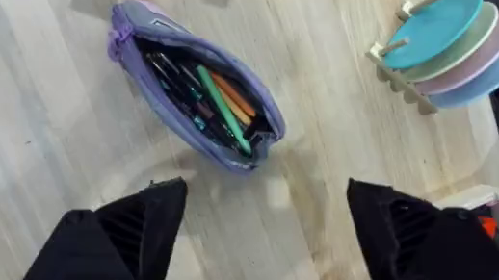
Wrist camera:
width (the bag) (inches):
3.4
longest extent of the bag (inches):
8.0
